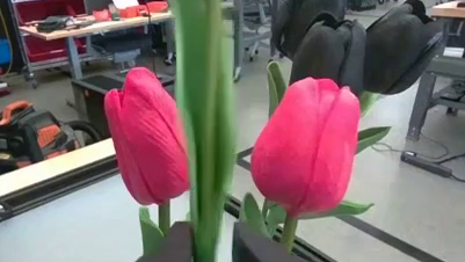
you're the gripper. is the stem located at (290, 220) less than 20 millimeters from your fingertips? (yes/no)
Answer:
no
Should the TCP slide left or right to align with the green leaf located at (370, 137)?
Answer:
right
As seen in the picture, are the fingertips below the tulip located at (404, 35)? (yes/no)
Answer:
yes
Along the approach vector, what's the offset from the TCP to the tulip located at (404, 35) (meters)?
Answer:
0.097 meters
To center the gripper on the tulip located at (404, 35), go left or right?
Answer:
right
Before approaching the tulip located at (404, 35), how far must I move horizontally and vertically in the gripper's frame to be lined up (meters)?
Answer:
right: 0.099 meters / up: 0.054 meters
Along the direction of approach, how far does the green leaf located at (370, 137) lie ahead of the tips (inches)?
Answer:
4.6 inches
